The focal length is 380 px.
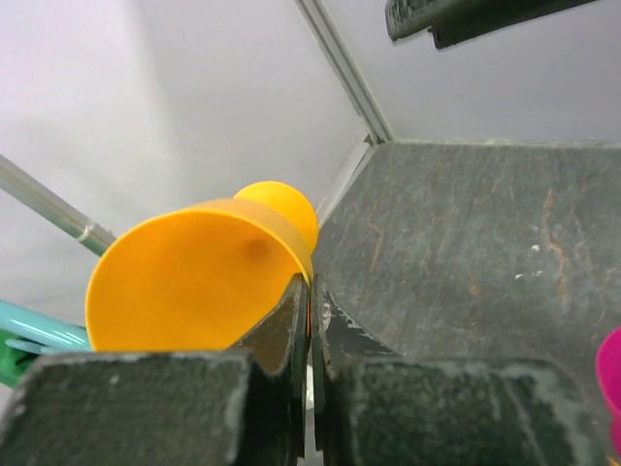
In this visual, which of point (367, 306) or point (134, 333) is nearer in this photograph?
point (134, 333)

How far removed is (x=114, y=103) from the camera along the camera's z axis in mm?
495

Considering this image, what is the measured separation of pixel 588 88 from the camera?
20.75 inches

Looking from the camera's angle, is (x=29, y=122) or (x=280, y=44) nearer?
(x=29, y=122)

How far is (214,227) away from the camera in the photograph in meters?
0.169

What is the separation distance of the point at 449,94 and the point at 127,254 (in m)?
0.665

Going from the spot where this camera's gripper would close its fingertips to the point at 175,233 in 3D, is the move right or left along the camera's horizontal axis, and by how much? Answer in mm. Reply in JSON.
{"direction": "left", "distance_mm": 57}

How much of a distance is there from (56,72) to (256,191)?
35.7cm

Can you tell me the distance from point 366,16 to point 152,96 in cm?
37.7

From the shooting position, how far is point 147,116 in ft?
1.722

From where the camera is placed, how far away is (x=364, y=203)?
2.413ft

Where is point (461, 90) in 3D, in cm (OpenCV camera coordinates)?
(25.1, -24.6, 65.3)

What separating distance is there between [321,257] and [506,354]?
354 mm

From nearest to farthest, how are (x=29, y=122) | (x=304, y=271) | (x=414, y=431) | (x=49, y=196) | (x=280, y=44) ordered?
(x=414, y=431) → (x=304, y=271) → (x=49, y=196) → (x=29, y=122) → (x=280, y=44)

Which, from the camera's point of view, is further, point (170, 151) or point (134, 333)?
point (170, 151)

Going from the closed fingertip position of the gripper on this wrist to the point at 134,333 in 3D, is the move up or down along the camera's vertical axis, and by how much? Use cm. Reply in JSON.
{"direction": "down", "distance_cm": 2.1}

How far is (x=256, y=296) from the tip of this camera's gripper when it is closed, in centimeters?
4.5

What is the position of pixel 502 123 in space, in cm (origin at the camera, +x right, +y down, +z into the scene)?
(32.5, -19.0, 65.7)

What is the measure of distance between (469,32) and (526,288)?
0.402 metres

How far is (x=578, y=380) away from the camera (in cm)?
38.5

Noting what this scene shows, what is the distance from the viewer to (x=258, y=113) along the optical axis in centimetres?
65.1

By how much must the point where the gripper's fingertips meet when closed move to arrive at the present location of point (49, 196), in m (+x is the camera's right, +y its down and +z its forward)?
(-0.210, -0.048, 0.150)

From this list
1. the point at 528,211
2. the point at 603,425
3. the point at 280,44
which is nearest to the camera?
the point at 603,425

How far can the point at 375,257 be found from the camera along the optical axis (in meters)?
0.634

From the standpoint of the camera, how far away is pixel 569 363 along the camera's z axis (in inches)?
15.65

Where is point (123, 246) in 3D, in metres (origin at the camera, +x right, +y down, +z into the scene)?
(-0.070, 0.005, 0.137)

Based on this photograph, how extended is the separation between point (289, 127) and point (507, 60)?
37.0 cm
